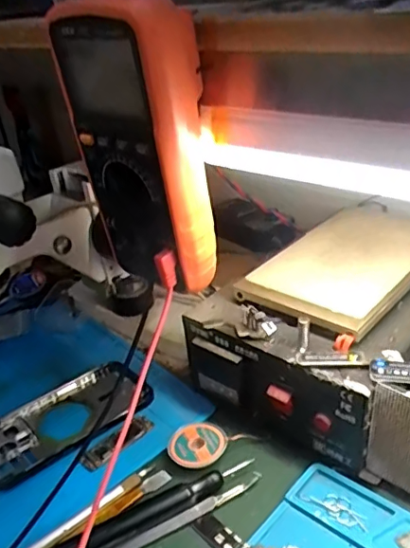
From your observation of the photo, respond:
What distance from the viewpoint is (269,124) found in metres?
0.315

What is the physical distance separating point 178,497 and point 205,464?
3.3cm

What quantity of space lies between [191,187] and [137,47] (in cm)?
8.6

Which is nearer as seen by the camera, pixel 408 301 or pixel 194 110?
pixel 194 110

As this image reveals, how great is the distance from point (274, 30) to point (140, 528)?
0.316 m

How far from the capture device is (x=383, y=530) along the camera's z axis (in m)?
0.335

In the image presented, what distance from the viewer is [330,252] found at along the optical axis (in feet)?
1.492

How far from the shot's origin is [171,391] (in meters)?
0.485

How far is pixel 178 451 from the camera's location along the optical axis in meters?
0.405

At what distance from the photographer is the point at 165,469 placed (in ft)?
1.313

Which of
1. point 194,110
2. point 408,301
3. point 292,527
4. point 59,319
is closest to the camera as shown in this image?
point 194,110

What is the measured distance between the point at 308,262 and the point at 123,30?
23.9 cm

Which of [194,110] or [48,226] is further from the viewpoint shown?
[48,226]

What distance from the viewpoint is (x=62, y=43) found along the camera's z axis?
0.320 meters

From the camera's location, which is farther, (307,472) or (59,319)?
(59,319)

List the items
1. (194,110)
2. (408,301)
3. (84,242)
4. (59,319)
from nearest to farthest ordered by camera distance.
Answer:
(194,110) → (408,301) → (84,242) → (59,319)

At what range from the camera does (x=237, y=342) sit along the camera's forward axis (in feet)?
1.315

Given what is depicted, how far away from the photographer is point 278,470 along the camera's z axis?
401 millimetres

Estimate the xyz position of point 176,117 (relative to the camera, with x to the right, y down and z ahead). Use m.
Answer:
(-0.016, -0.087, 0.300)

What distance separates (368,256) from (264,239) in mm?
210

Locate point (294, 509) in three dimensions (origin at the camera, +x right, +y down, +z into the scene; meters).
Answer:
(0.062, 0.162, 0.357)

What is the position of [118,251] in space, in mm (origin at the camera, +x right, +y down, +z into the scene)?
(-63, -16, 393)

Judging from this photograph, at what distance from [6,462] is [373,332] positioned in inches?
11.98
